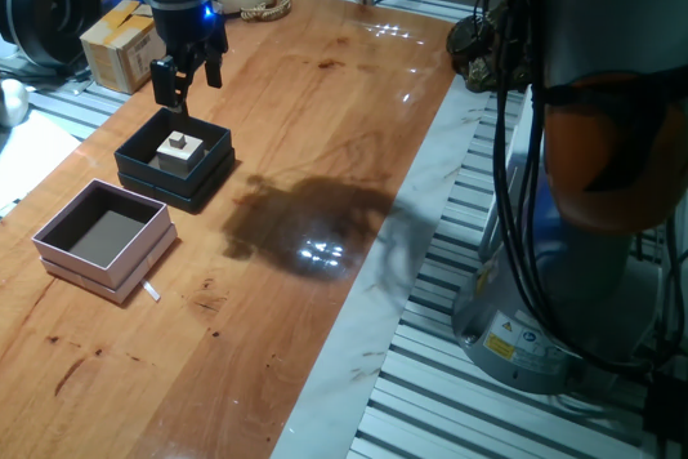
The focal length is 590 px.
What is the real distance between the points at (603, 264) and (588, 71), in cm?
26.7
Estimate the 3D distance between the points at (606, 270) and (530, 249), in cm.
7.9
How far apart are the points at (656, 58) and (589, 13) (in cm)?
6.0
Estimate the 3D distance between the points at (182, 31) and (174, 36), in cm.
1.3
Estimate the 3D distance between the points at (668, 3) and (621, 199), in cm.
15.1
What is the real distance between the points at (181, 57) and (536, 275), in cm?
49.7
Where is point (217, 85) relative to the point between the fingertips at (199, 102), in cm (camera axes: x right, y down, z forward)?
2.3, -2.9, 2.1
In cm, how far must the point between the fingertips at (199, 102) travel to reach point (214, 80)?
4.4
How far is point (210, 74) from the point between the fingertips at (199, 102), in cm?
4.7
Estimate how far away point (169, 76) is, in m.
0.730
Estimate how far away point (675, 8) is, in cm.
43.2
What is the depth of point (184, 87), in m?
0.768
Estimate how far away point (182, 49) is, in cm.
73.9
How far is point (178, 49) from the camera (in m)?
0.736
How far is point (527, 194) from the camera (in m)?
0.696
